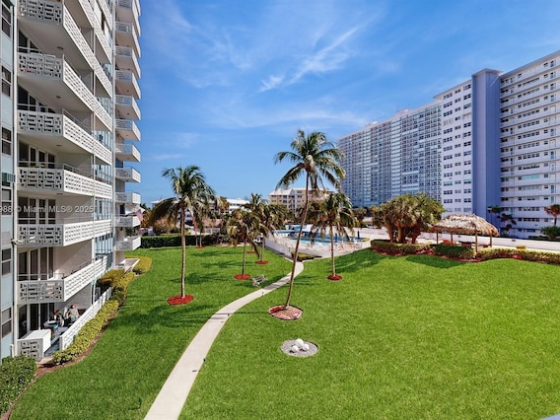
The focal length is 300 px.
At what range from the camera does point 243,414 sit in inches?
406

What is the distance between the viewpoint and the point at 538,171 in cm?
6715

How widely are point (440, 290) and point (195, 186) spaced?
19.8 meters

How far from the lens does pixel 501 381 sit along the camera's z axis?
1181 cm

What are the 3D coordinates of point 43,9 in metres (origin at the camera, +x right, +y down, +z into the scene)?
(-11.52, -9.79, 14.55)

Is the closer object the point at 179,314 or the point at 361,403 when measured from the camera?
the point at 361,403

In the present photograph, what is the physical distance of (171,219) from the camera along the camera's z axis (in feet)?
73.8

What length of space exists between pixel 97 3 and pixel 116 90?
11.2 meters

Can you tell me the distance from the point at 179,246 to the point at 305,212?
3995 cm

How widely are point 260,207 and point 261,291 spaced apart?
579 inches

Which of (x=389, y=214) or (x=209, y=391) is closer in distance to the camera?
(x=209, y=391)

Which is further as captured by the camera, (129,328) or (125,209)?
(125,209)

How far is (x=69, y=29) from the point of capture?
15.7 m

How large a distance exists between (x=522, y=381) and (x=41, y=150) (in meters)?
26.7

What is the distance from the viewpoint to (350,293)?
74.6 feet

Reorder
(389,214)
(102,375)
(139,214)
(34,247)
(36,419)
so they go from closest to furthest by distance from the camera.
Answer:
(36,419)
(102,375)
(34,247)
(389,214)
(139,214)

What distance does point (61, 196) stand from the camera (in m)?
19.0

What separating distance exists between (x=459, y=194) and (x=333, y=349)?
79.7m

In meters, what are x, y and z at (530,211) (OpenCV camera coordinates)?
(58.58, 0.36, 68.41)

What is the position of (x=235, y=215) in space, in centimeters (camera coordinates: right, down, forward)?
(-540, 66, 3568)

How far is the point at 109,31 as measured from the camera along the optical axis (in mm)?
27697

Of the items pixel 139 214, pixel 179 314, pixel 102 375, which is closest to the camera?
pixel 102 375

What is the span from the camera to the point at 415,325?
16.8 m
